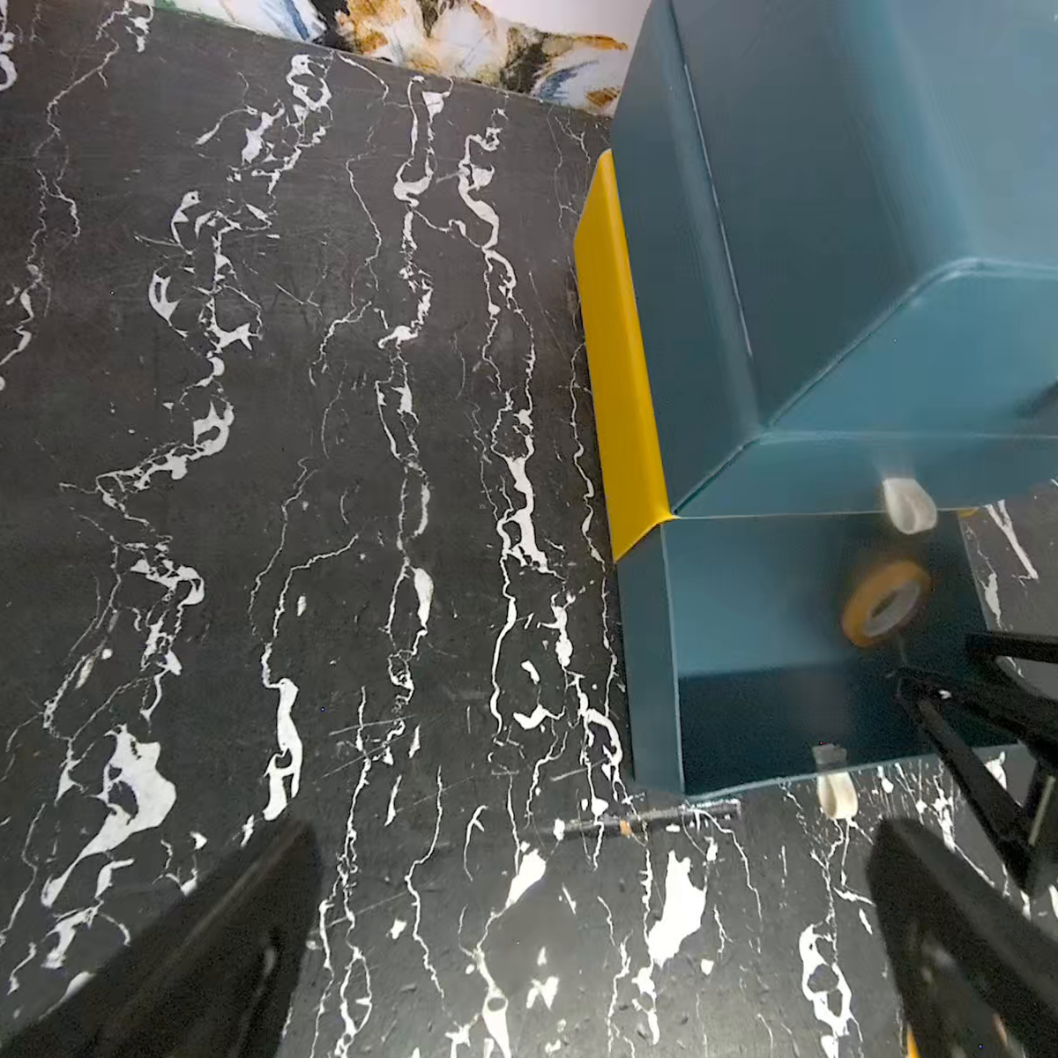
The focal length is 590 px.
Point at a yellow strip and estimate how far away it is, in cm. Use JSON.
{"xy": [632, 472], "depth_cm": 28.2}
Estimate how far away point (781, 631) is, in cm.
33.8
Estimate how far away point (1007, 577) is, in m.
0.407
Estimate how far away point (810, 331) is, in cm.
16.3
